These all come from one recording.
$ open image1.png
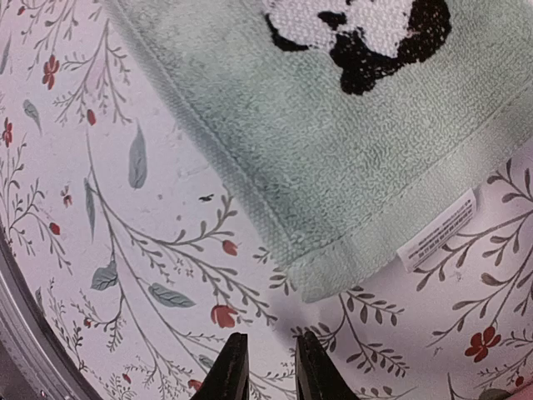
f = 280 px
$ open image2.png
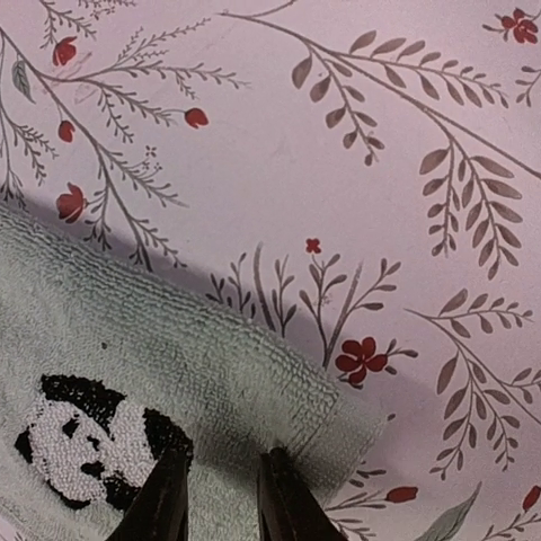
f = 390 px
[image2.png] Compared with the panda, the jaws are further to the right in the image.
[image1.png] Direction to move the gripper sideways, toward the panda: right.
